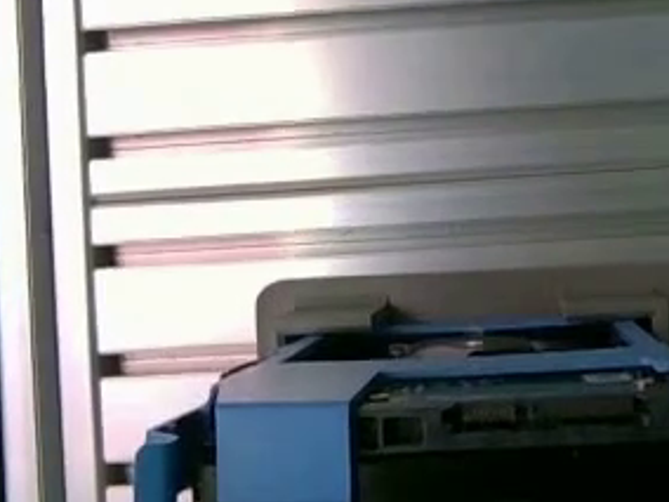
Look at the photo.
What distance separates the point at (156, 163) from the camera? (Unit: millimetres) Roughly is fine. 354
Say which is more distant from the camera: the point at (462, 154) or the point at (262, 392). point at (462, 154)
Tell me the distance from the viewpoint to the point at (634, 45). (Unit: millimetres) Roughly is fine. 317
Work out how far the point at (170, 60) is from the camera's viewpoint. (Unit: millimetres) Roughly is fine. 350
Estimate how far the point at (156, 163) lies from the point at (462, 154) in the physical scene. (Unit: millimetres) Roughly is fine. 112
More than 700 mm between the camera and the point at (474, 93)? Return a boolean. false
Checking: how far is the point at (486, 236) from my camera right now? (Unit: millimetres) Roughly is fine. 331
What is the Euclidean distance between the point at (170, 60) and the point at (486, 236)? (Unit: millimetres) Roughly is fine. 132
